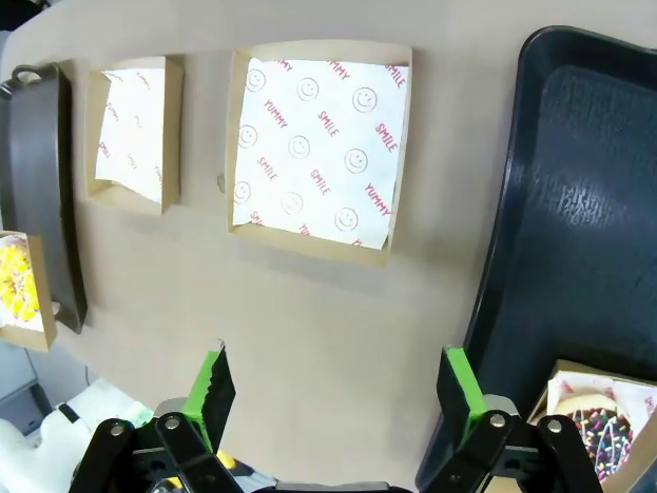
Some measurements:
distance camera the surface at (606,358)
About 22.1 cm.

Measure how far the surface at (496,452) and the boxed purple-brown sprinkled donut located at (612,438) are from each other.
About 22.1 cm.

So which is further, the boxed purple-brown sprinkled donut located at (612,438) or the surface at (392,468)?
The surface at (392,468).

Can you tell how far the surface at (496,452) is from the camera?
About 7.6 cm.

